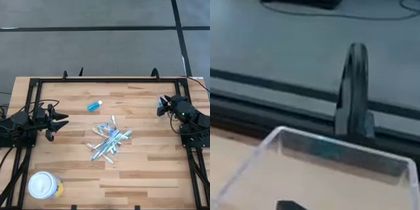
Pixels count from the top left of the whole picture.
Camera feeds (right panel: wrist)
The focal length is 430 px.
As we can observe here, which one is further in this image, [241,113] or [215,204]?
[241,113]

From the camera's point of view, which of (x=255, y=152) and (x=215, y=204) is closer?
(x=215, y=204)

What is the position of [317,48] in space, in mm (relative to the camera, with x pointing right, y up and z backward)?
(-1, 285, -2325)

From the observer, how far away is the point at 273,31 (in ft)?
8.069

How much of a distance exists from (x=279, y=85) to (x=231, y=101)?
1.696 m

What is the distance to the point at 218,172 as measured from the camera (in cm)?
26.6

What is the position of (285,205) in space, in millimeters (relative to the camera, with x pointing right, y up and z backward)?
(-7, -24, -102)

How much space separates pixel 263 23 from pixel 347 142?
7.636 feet

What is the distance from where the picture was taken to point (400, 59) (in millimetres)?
2281

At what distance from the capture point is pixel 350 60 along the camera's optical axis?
0.315 metres

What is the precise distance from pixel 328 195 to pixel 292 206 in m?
0.165

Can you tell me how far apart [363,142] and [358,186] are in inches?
1.05

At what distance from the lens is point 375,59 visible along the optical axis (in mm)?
2265

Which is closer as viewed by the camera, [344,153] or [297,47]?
[344,153]

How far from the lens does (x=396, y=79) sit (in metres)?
2.120

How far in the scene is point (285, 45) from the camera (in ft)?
7.645

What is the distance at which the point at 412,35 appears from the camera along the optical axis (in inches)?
99.15
